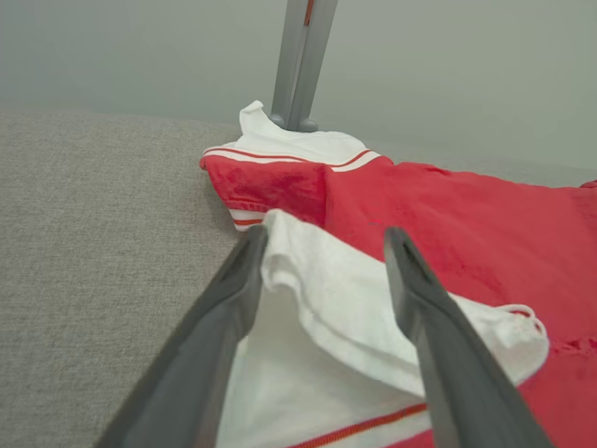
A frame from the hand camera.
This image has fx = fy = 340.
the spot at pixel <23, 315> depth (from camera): 15.1cm
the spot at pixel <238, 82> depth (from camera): 58.6cm
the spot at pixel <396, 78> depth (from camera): 62.3cm
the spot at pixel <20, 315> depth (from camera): 15.1cm
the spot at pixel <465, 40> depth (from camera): 59.2cm
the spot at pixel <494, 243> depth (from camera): 24.1cm
